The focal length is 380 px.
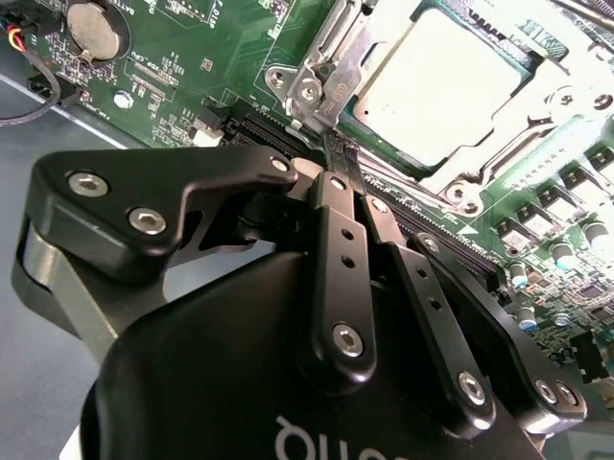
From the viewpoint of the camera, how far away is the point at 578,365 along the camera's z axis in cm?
19.0

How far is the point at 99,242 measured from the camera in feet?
0.223

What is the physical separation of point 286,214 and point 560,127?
101 millimetres

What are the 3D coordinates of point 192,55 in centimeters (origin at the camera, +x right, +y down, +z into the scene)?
(-4.3, -6.6, 14.4)

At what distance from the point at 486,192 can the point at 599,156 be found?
39mm

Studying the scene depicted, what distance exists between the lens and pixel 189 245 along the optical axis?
9.9cm

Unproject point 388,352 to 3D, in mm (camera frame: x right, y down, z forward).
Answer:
(18, 27, 82)

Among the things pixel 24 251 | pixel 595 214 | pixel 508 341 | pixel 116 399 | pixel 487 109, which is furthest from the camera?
pixel 595 214

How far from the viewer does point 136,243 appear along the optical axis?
0.068 metres

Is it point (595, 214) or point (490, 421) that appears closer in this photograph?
point (490, 421)

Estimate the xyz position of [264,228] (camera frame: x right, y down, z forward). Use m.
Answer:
(-0.013, 0.000, 0.118)

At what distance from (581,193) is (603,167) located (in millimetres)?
11

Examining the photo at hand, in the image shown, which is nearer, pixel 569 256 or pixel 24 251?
pixel 24 251

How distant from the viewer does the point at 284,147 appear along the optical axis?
15.8 cm

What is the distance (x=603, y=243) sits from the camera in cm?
14.9

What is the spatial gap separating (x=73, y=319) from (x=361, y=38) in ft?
0.366

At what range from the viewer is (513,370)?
0.093 meters

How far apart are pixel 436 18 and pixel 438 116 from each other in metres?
0.031

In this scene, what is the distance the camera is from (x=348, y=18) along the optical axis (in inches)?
4.70

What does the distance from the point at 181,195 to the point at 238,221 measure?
0.107 ft

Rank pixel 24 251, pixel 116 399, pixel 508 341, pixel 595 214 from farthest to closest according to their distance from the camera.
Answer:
1. pixel 595 214
2. pixel 508 341
3. pixel 24 251
4. pixel 116 399

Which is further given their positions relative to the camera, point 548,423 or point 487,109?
point 487,109

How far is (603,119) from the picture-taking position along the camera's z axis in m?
0.128
